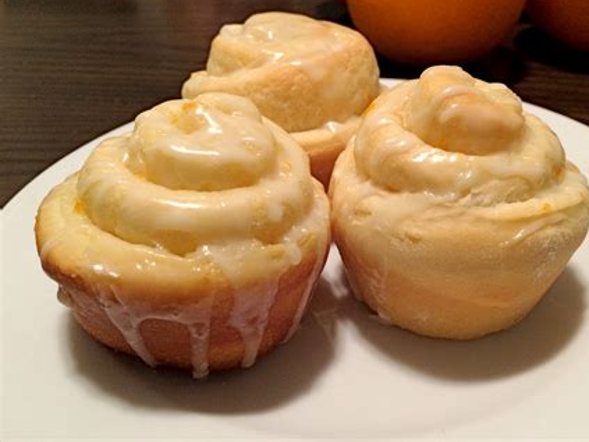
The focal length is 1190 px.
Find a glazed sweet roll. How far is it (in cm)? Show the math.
Pixel: (190, 236)
Edge pixels: (59, 283), (320, 186)
Apparent size = √((320 − 59)² + (283 − 186)²) = 278 px
Actual size ≈ 7.4 cm
Distance = focal length × actual size / apparent size = 1190 × 7.4 / 278 = 31.7 cm
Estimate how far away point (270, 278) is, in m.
0.313
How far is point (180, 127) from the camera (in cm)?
32.8
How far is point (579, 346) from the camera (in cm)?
33.0
